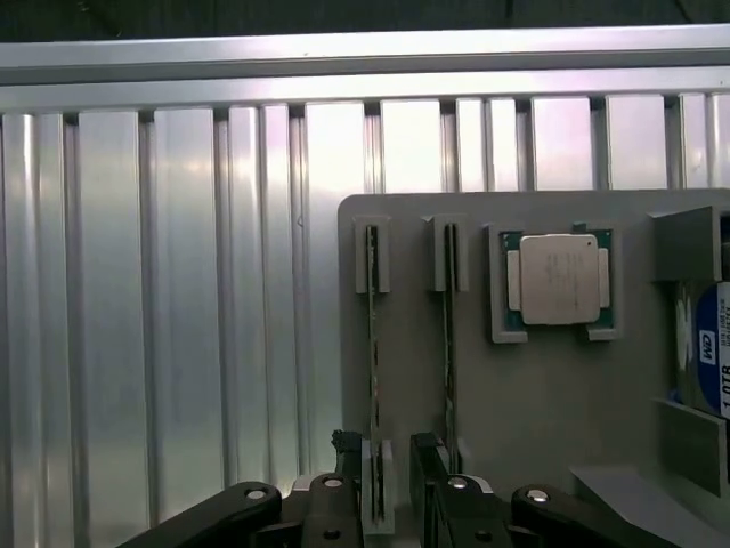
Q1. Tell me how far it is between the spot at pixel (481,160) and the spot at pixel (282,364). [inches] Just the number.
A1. 5.9

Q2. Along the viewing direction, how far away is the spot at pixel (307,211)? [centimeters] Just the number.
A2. 23.4

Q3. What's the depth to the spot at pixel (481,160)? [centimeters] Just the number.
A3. 23.6

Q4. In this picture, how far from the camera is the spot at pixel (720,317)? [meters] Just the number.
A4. 0.194

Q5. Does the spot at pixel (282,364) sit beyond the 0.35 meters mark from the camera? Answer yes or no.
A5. no

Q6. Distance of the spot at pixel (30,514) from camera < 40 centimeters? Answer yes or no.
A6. yes

